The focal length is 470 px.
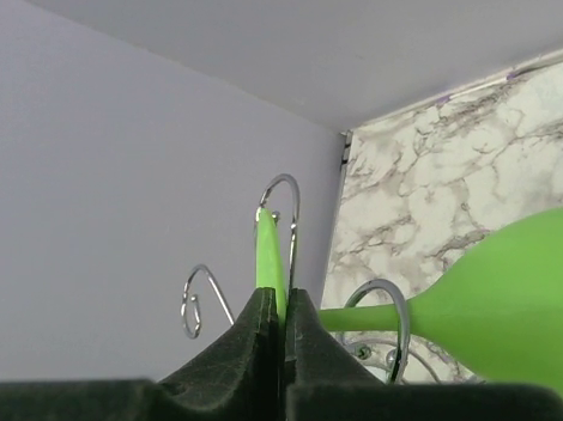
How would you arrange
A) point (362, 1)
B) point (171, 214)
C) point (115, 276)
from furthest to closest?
1. point (171, 214)
2. point (115, 276)
3. point (362, 1)

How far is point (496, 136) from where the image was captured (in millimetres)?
550

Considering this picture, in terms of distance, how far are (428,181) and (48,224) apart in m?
0.49

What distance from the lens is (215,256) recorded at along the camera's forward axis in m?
0.71

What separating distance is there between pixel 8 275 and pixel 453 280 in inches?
22.39

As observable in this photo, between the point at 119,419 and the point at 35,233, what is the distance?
2.081 feet

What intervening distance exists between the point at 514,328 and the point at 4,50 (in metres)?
0.66

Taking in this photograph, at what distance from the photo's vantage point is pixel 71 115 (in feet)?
2.07

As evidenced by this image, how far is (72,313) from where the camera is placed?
1.979 feet

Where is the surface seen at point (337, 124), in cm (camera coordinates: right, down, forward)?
(9.8, -14.8, 82.6)

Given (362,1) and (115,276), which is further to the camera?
(115,276)

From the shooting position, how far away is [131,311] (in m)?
0.64

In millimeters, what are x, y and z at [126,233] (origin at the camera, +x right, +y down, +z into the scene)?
(-211, 33, 649)

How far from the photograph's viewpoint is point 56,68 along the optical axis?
2.065 feet

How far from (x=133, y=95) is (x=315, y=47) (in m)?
0.26

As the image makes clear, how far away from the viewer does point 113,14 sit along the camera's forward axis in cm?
62.5

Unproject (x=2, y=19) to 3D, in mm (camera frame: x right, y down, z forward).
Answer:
(-343, -235, 605)

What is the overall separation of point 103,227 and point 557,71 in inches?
22.87

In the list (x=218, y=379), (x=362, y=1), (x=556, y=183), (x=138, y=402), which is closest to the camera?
(x=138, y=402)

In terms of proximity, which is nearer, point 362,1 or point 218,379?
point 218,379

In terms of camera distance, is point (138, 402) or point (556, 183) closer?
point (138, 402)

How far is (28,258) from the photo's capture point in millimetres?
585

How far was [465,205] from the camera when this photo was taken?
558 millimetres
